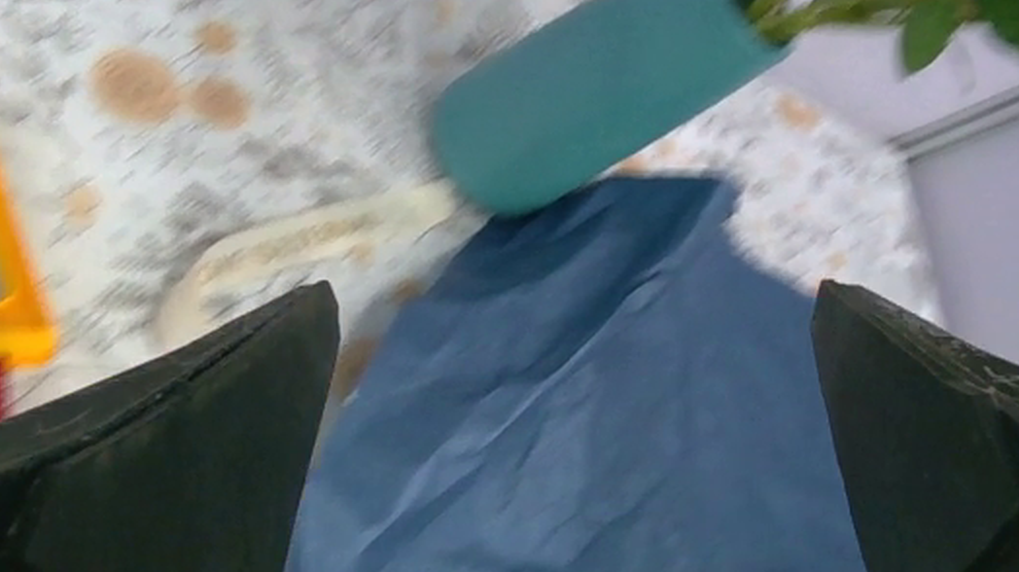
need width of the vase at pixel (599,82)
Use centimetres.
8.3 centimeters
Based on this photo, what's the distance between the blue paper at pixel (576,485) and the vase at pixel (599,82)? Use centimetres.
23.6 centimeters
